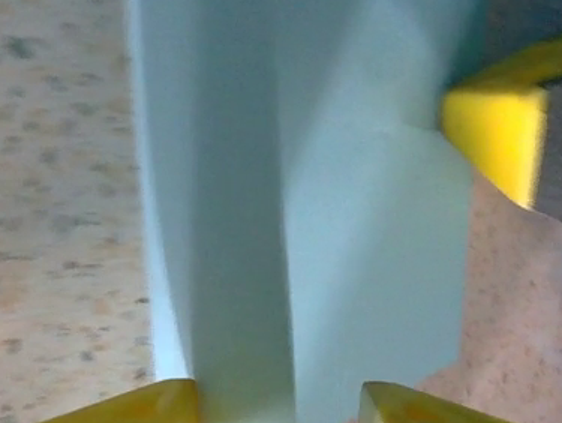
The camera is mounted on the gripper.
> depth from camera for the point at (x=319, y=252)
Reply in plain English.
The camera is separated from the point at (x=319, y=252) by 169 mm.
> If I'm looking through this camera, how far away is the point at (x=511, y=402)? Reply in plain English.
The scene depth at the point at (x=511, y=402) is 266 mm.
> Let me know the depth of the point at (x=180, y=417). Reply in plain English.
The camera is separated from the point at (x=180, y=417) by 89 mm.
> How much distance separates the camera from the point at (x=438, y=177)? Reply in plain English.
In this image, the depth of the point at (x=438, y=177) is roughly 193 mm.
